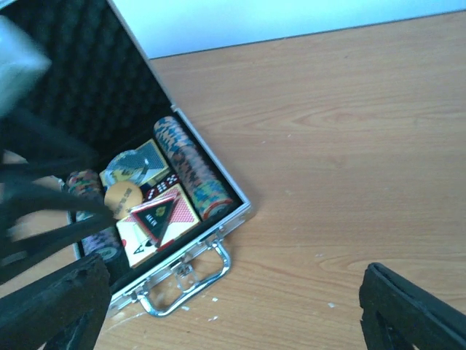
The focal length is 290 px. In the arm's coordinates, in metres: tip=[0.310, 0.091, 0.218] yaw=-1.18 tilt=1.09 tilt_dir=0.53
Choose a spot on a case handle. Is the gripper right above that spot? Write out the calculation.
Case handle: at (199, 286)
Spot straight below the gripper: (298, 330)
Gap right in the image: about -0.096 m
Gap up in the image: about 0.043 m
Image right, in the arm's axes = (cos(yaw), sin(yaw)) = (cos(-1.18), sin(-1.18)) = (0.381, -0.925)
Image up, in the arm's axes = (-sin(yaw), cos(yaw)) = (0.925, 0.381)
Move = gap right * image right + gap up * image up = -0.096 * (0.381, -0.925) + 0.043 * (0.925, 0.381) = (0.003, 0.105) m
Target = tip + move = (0.310, 0.091) + (0.003, 0.105) = (0.313, 0.196) m
Length of the move = sqrt(0.003^2 + 0.105^2) = 0.105 m
Lined up (within 0.02 m)? 0.105 >= 0.02, so no
